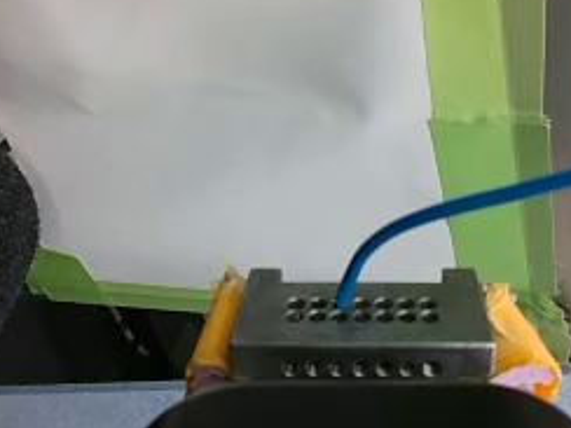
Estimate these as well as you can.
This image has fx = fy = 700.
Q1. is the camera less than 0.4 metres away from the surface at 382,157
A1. yes

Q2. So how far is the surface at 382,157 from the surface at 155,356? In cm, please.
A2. 64.9 centimetres

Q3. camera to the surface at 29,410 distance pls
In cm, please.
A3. 44.0 centimetres

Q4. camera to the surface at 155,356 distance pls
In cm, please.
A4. 87.4 centimetres

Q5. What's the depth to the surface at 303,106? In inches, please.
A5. 11.2 inches

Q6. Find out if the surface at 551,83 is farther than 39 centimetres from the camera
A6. no

